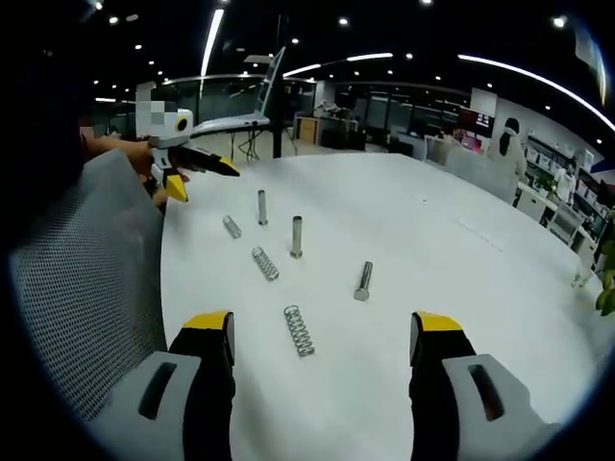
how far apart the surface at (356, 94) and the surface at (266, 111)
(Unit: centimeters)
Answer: 521
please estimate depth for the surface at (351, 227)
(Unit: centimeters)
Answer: 35
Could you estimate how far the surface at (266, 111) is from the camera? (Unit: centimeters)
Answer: 53
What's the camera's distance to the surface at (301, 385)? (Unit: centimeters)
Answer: 13
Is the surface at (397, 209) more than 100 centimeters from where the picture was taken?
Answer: no
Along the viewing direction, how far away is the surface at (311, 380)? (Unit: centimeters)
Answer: 13
